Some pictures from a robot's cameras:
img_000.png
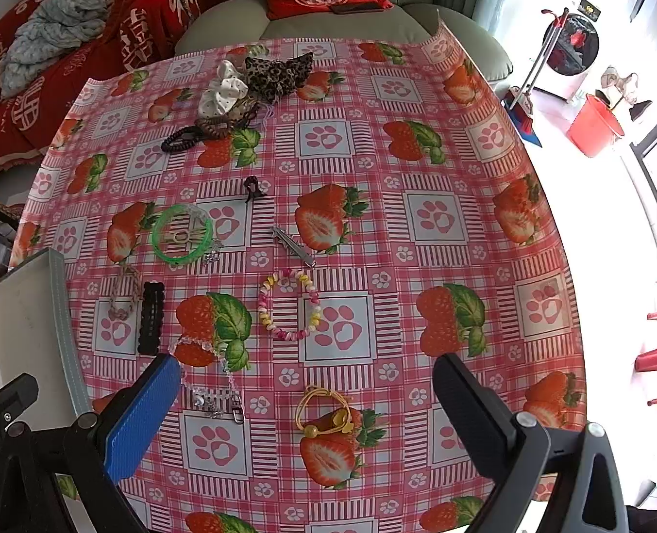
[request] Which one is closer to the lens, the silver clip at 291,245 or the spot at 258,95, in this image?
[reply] silver clip at 291,245
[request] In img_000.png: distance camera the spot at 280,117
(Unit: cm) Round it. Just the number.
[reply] 39
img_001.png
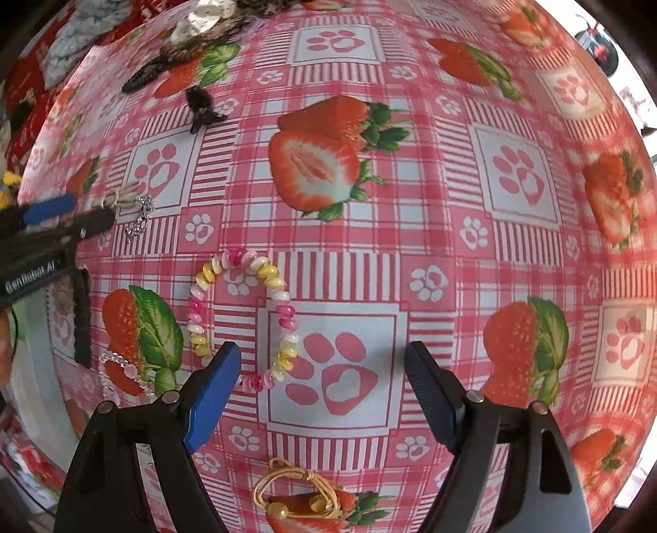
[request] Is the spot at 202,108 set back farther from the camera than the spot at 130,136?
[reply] No.
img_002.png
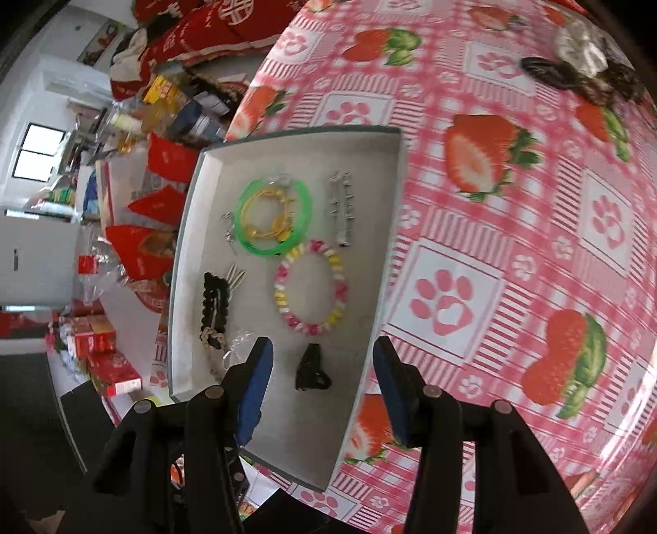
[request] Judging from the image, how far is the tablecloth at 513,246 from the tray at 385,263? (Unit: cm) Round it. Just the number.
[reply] 10
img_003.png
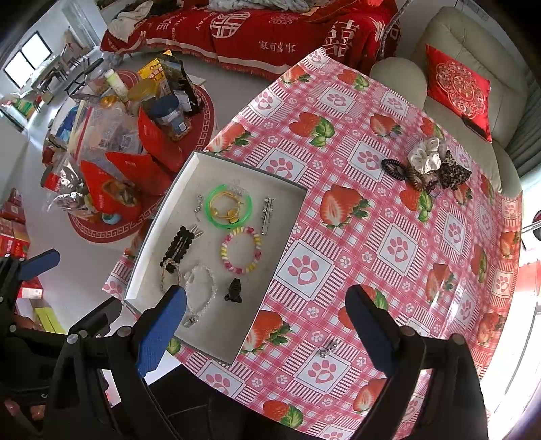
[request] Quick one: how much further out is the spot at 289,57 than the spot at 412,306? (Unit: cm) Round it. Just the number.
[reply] 52
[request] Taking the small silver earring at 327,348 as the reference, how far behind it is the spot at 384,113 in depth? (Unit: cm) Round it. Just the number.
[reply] 10
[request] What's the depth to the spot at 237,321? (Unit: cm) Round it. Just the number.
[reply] 29
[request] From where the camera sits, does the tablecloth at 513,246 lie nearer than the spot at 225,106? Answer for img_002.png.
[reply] Yes.
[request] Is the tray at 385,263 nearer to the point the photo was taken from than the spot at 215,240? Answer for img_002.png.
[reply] Yes.
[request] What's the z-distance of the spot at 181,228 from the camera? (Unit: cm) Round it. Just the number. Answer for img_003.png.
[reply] 31
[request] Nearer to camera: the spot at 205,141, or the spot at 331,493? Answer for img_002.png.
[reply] spot at 331,493
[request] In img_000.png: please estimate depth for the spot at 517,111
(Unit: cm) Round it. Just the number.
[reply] 107
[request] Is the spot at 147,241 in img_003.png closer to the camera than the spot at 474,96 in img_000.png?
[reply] Yes.
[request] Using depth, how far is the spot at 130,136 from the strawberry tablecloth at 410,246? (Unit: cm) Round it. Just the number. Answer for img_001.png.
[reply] 24
